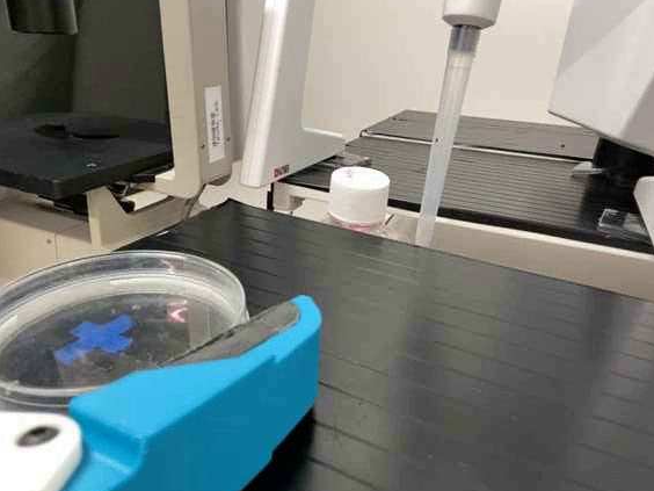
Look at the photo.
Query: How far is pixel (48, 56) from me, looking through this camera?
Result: 27.8 in
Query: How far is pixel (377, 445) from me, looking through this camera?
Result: 6.7 in
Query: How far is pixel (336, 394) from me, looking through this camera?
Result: 7.6 in
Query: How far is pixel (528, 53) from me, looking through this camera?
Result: 39.6 in
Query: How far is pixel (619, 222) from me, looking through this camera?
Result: 14.8 in
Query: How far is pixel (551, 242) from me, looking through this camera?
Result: 14.4 in
